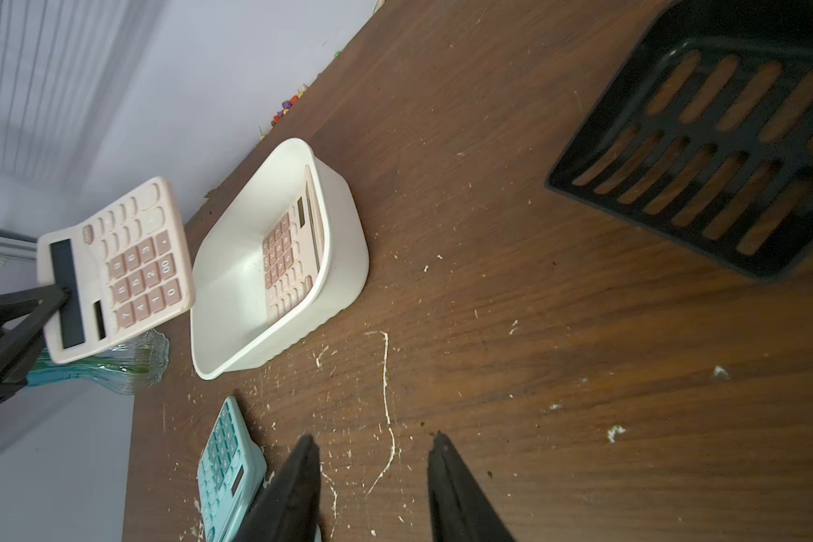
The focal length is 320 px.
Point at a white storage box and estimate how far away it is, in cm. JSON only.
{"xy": [222, 305], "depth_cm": 39.4}
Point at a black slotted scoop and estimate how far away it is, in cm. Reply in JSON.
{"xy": [693, 151], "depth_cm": 16.2}
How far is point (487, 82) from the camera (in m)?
0.249
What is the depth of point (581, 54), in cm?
20.8
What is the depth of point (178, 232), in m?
0.261
